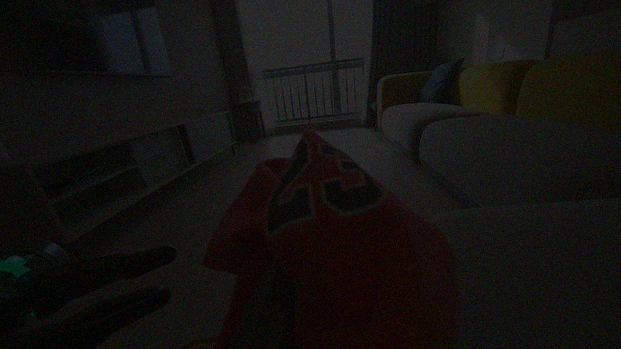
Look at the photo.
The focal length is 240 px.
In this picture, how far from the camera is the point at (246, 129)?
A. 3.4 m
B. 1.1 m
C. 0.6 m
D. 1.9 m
A
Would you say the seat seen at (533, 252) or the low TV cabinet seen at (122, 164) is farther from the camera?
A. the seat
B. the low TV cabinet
B
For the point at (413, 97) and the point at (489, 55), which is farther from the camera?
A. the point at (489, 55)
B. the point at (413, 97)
B
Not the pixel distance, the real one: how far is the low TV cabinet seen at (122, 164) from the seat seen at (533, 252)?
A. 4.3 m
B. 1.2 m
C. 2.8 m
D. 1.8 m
D
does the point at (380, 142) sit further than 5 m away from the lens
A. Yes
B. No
B
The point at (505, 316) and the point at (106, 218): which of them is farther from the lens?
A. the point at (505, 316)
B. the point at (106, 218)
B
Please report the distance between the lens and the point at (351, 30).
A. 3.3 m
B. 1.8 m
A
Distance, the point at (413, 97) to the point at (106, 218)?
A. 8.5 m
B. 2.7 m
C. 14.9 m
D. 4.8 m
B
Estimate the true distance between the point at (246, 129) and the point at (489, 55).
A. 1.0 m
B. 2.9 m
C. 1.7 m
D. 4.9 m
B
